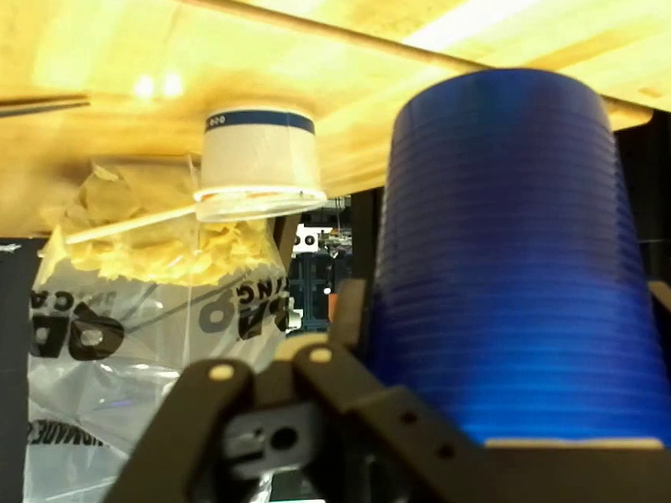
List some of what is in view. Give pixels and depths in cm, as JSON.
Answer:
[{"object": "white tub", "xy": [259, 158], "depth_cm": 39.2}, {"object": "counter", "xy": [123, 48], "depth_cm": 30.7}]

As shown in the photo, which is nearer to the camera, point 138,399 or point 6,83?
point 6,83

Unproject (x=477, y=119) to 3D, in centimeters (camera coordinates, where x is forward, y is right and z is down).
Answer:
(14.6, 3.7, -3.4)

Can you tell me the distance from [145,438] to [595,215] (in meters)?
0.109

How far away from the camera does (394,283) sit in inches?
5.57

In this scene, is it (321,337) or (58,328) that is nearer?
(321,337)

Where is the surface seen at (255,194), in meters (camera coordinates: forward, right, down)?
(0.405, -0.054, -0.039)

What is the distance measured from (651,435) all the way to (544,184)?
6.1 centimetres

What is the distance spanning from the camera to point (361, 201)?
1.437 m

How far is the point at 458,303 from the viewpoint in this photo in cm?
12.6

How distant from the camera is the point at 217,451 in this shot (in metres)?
0.097

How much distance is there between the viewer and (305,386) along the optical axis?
4.40 inches

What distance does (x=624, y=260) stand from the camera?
13.5cm

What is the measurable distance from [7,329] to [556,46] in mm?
6392

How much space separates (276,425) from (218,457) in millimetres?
19

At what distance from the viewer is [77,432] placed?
0.618 m

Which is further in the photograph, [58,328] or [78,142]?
[58,328]

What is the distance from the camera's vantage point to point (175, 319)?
0.578m
